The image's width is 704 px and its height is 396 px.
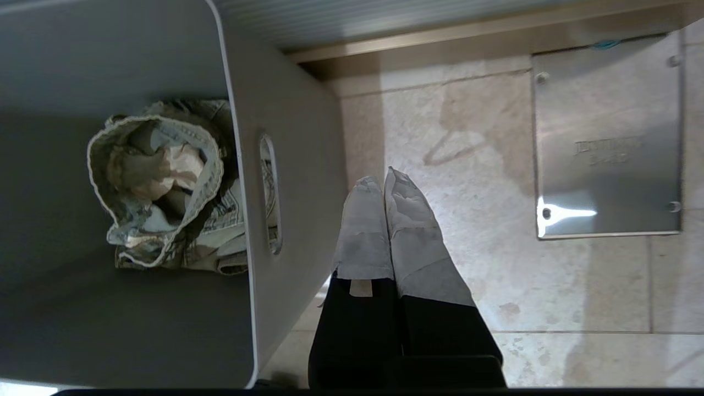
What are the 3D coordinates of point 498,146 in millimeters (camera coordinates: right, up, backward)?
(187, 72, -454)

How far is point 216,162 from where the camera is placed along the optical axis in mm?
437

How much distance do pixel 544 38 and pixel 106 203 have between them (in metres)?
0.549

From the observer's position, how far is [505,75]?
17.43 inches

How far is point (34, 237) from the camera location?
0.418 metres

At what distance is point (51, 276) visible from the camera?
0.429 metres

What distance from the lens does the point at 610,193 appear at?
42.8 centimetres

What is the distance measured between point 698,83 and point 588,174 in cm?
14.7

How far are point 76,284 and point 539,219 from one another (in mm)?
599

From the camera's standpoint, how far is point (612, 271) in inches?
17.34

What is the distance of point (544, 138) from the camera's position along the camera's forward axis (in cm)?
43.9

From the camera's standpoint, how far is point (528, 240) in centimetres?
46.0

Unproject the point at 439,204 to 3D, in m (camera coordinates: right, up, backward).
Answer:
(0.117, -0.004, -0.482)

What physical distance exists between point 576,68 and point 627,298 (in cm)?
29.5
